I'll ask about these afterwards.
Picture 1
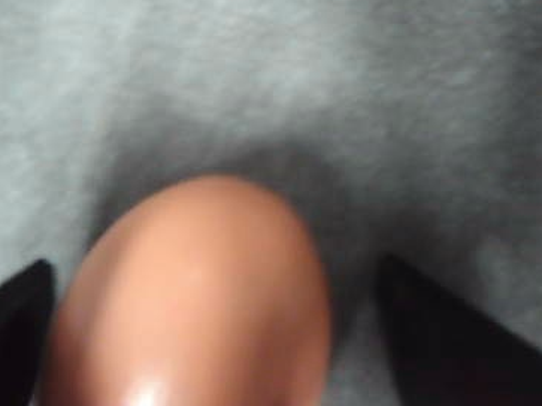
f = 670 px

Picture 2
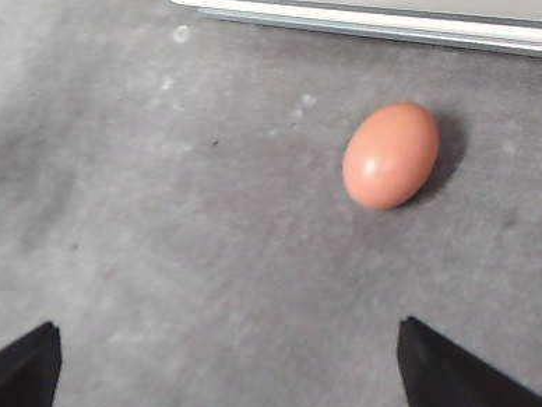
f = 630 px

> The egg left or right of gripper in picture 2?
Right
